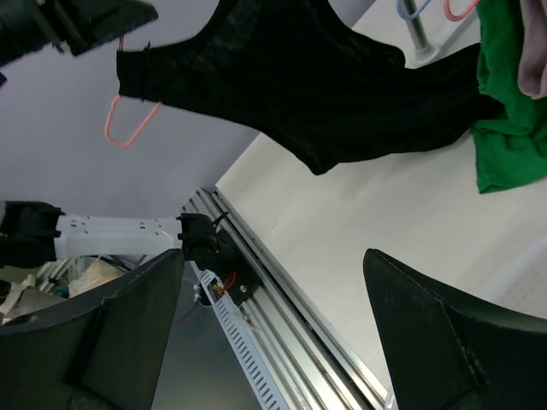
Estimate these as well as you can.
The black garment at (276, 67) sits 33.7 centimetres from the gripper's fingertips.
